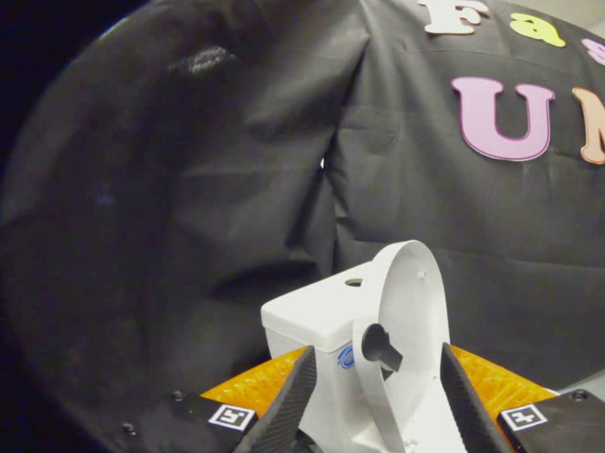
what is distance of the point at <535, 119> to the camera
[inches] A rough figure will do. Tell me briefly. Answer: The z-distance from the camera to the point at <535, 119> is 18 in.
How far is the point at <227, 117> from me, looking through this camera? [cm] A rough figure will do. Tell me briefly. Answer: From where the picture was taken, the point at <227, 117> is about 43 cm away.
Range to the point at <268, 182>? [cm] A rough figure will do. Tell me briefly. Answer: The depth of the point at <268, 182> is 49 cm.
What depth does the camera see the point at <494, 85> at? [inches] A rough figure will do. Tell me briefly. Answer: The estimated depth of the point at <494, 85> from the camera is 20 in.
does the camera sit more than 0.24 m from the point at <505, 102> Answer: Yep.
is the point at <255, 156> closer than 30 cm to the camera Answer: Nope.
